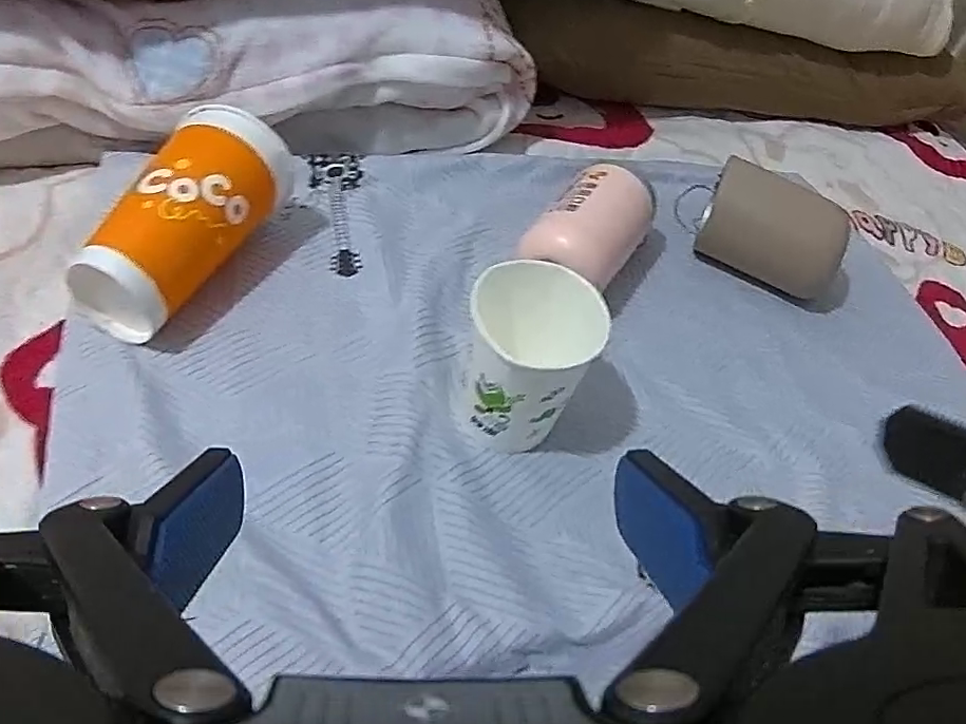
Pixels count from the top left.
Prompt: In the photo, does the pink tumbler lie right or left of the orange CoCo cup at pixel (x=220, y=177)? Return JSON.
Response: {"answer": "right"}

Prompt: To place the orange CoCo cup at pixel (x=220, y=177) at the white paper cup at pixel (x=536, y=316), which direction across the image would it travel, left or right? Return JSON.
Response: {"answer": "right"}

Prompt: For grasp planning: is the width of the orange CoCo cup at pixel (x=220, y=177) less than 1 inch? Return JSON.
Response: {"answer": false}

Prompt: To be placed on the white paper cup at pixel (x=536, y=316), does the orange CoCo cup at pixel (x=220, y=177) have to go down or up in the frame? Return JSON.
Response: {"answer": "down"}

